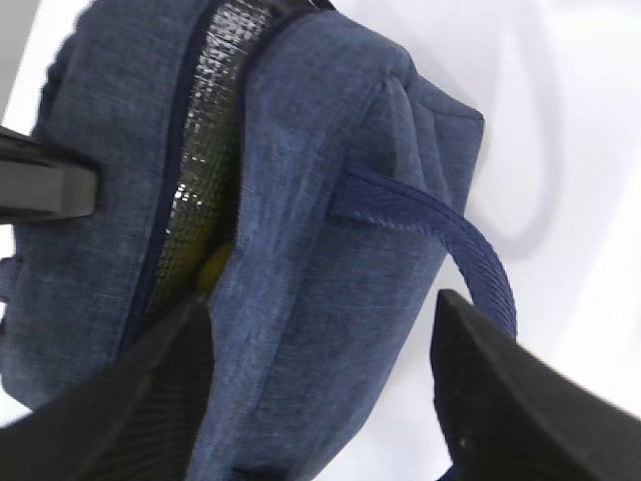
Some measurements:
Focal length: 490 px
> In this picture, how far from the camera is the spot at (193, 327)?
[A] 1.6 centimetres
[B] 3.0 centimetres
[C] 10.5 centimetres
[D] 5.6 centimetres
[C] 10.5 centimetres
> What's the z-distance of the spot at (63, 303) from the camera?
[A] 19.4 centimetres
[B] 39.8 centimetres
[A] 19.4 centimetres
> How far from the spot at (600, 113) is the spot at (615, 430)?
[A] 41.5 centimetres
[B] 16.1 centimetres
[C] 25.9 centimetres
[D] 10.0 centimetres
[C] 25.9 centimetres
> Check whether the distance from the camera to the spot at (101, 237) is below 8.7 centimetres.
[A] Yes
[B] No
[B] No
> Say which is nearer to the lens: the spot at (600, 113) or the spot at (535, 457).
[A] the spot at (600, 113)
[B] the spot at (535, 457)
[B] the spot at (535, 457)
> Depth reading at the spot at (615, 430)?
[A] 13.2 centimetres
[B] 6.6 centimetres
[B] 6.6 centimetres
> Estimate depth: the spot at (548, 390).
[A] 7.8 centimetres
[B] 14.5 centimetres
[A] 7.8 centimetres
